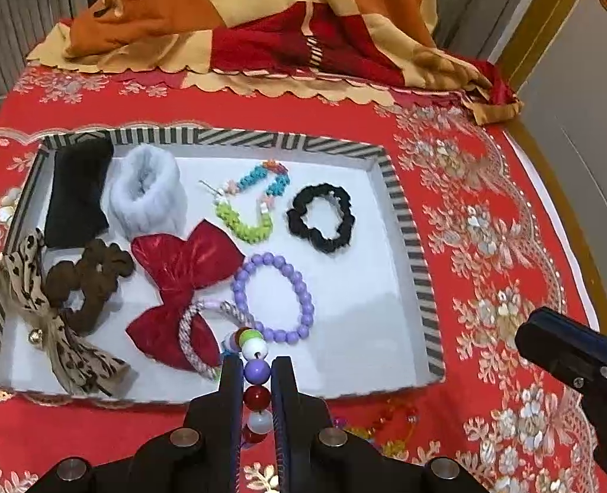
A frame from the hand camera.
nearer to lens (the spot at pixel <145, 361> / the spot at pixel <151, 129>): The spot at pixel <145, 361>
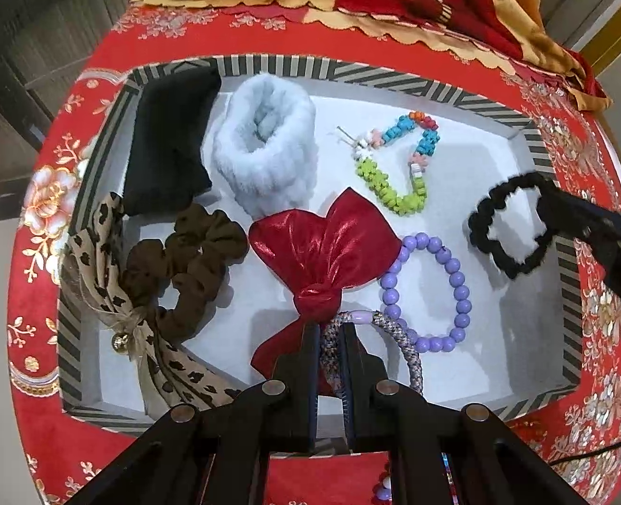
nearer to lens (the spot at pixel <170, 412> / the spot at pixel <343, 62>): The spot at pixel <170, 412>
